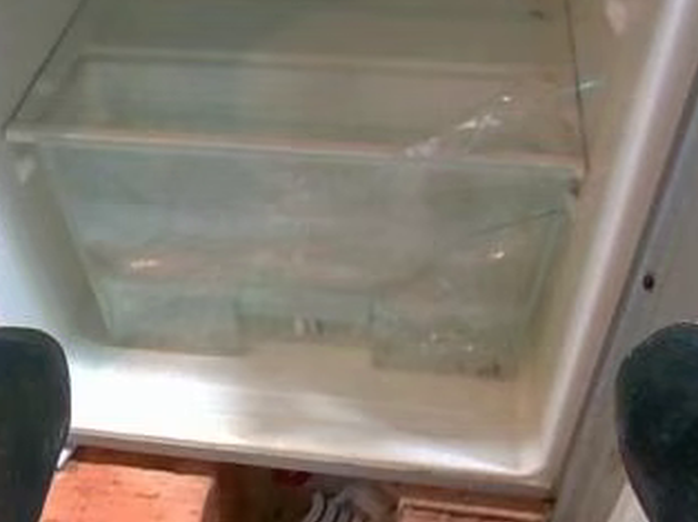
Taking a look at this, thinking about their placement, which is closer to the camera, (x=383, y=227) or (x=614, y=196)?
(x=614, y=196)

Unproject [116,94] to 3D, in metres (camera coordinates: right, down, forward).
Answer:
(-0.177, -0.125, 0.681)

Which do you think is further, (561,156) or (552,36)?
(552,36)

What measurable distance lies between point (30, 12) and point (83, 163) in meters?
0.112

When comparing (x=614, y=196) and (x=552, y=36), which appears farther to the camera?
(x=552, y=36)

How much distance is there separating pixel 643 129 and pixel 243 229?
0.961ft

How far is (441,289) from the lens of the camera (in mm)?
652

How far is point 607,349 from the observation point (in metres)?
0.494

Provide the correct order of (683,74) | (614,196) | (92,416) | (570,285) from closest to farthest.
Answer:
(683,74) → (614,196) → (570,285) → (92,416)

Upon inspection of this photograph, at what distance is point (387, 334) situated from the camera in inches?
27.27

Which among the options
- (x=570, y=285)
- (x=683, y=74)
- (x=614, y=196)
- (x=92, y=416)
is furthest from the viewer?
(x=92, y=416)

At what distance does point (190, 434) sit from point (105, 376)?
90 millimetres

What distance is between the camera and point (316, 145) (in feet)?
1.883

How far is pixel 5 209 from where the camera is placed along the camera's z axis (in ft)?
1.951

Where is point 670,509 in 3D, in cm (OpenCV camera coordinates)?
(3.2, 2.5, 9.2)

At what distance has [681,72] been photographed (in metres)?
0.391

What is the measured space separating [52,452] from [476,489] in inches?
23.88

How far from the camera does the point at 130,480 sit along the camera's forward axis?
695 mm

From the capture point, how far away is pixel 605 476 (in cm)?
55.3

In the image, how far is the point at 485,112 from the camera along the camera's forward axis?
58.6cm

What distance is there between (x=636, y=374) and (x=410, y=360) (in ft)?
2.015

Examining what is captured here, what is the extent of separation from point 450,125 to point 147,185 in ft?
0.670

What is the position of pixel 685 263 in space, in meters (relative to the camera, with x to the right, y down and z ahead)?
(0.154, 0.002, 0.427)
